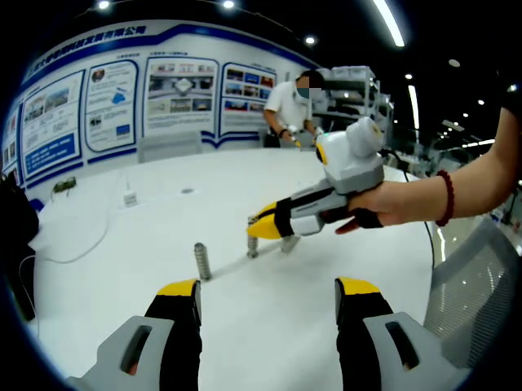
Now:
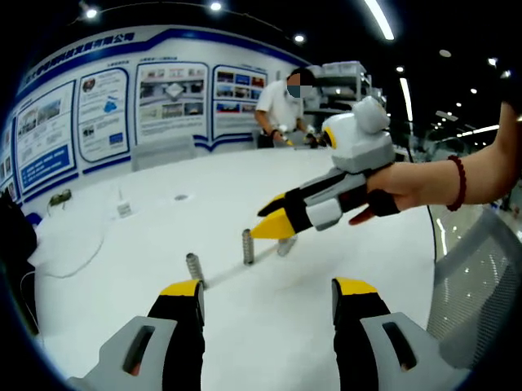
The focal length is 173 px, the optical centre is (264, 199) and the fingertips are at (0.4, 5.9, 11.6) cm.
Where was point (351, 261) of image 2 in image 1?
[351, 261]
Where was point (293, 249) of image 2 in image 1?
[296, 246]
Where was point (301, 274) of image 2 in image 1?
[302, 271]
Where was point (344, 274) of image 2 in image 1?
[345, 273]
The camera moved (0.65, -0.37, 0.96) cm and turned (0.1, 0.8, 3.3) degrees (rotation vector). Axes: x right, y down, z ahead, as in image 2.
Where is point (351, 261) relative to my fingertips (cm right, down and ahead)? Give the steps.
Match in image 1: (351, 261)
Lens distortion: too large to triangulate
Estimated depth: about 24.4 cm
Right of the camera: about 14.2 cm
Down from the camera: about 10.0 cm
Offset = (right, down, depth) - fingertips = (14.2, 10.0, 24.4) - (0.4, 5.9, 11.6) = (13.8, 4.1, 12.8) cm
If I closed now, would that point be between the fingertips? no
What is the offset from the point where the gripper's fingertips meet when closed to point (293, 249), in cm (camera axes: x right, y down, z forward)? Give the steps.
Match in image 1: (296, 246)
Lens distortion: small
With the camera's turn undone = (296, 246) rotated by (-0.1, -0.8, -3.3) degrees = (296, 244)
Parallax in y = 244 - 249 = -5 px, too small to triangulate
Estimated depth: about 27.8 cm
Right of the camera: about 4.8 cm
Down from the camera: about 8.3 cm
Offset = (right, down, depth) - fingertips = (4.8, 8.3, 27.8) - (0.4, 5.9, 11.6) = (4.4, 2.4, 16.2) cm
If I closed now, would that point be between the fingertips? no
